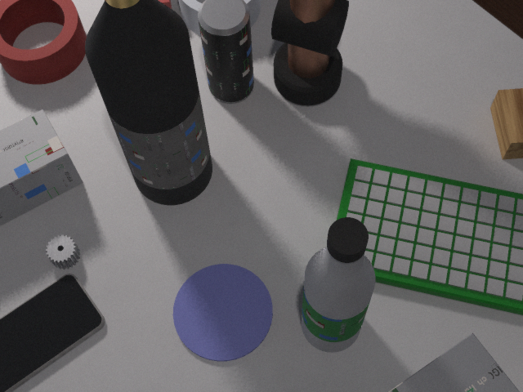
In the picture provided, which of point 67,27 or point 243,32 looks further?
point 67,27

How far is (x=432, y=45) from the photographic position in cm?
92.2

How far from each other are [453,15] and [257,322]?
450 millimetres

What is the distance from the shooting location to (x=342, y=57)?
0.918 m

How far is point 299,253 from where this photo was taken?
813 mm

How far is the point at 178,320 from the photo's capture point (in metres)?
0.781

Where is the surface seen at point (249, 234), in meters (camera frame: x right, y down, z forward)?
(-0.013, 0.041, 0.824)

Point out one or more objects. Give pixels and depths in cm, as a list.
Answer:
- gear (63, 251): 79.6 cm
- can (227, 48): 79.7 cm

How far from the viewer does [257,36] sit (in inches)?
36.78

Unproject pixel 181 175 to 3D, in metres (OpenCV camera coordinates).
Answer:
(-0.082, -0.021, 0.784)

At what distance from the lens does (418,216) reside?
812 millimetres

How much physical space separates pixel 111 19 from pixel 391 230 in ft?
1.204

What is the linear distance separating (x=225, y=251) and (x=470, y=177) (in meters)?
0.279

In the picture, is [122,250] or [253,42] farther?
[253,42]

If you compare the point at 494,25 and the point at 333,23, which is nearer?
the point at 333,23

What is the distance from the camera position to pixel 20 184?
794 mm

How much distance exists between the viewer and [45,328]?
2.548 ft

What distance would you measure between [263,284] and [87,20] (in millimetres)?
407
